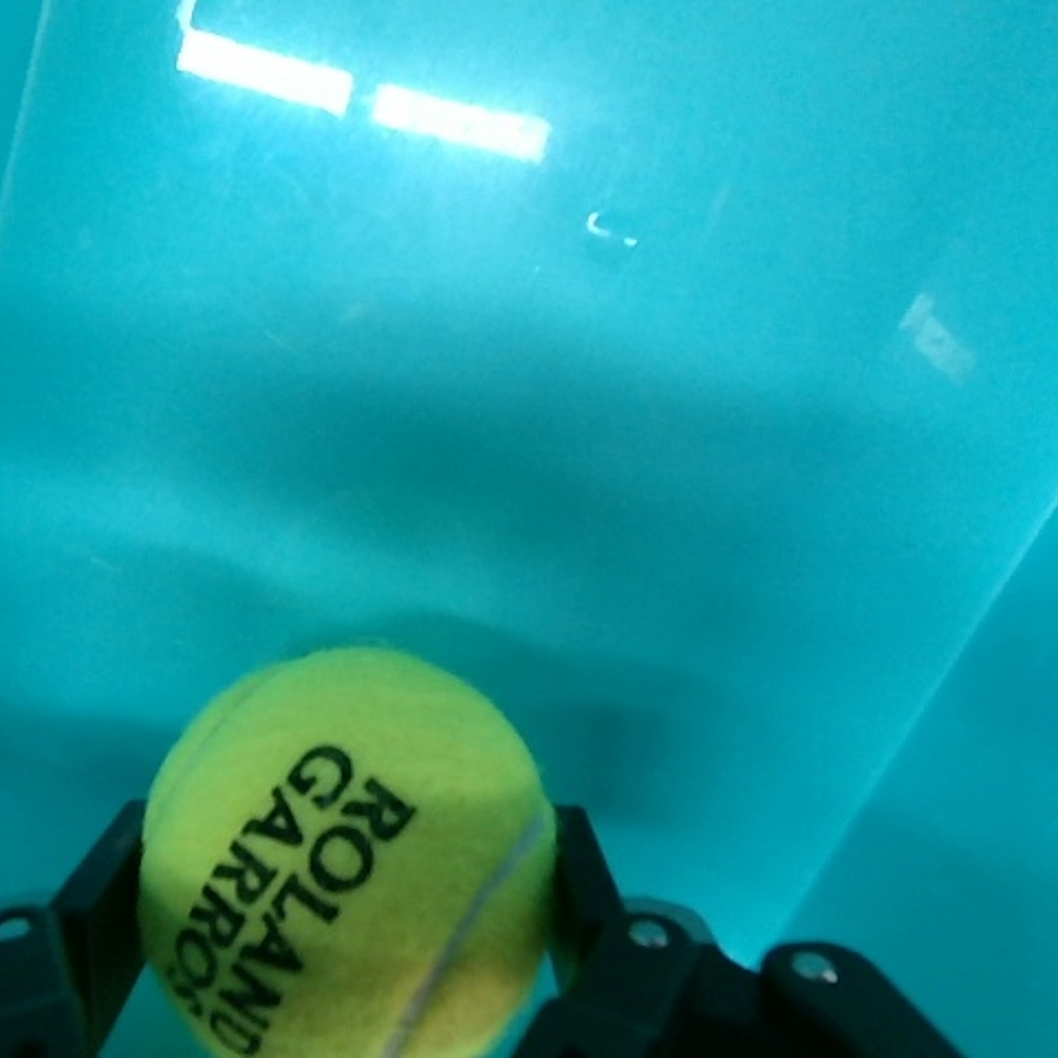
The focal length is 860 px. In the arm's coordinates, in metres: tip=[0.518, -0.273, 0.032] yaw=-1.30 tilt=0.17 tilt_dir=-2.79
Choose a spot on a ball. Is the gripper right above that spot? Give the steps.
Ball: at (347, 851)
Where the gripper would land: (366, 758)
Offset right in the picture ~ 0.000 m
Offset up in the picture ~ 0.027 m, ignoring height (the point only appears below the landing spot because of the viewpoint)
Picture right, in the arm's axes = (cos(yaw), sin(yaw)) = (cos(-1.30), sin(-1.30)) = (0.267, -0.964)
Picture up, in the arm's axes = (-sin(yaw), cos(yaw)) = (0.964, 0.267)
Move = offset right * picture right + offset up * picture up = 0.000 * (0.267, -0.964) + 0.027 * (0.964, 0.267) = (0.026, 0.007) m
Target = tip + move = (0.518, -0.273) + (0.026, 0.007) = (0.544, -0.266) m
Distance to move = sqrt(0.026**2 + 0.007**2) = 0.027 m
Lined up (within 0.02 m)? 0.027 >= 0.02, so no
